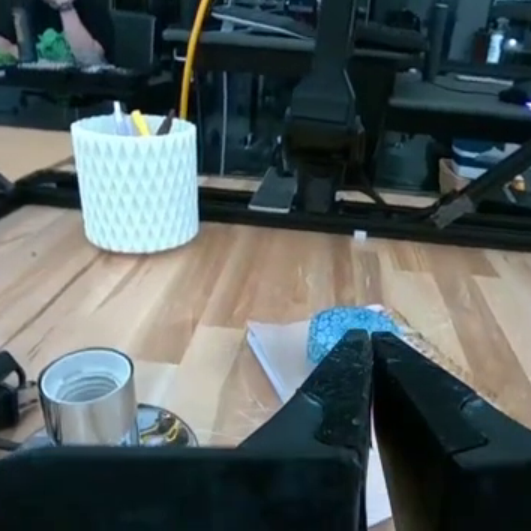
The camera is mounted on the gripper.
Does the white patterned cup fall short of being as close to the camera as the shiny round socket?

yes

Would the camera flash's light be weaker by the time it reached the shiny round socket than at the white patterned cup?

no

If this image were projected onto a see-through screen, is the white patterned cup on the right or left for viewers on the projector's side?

left

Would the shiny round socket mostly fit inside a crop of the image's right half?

no

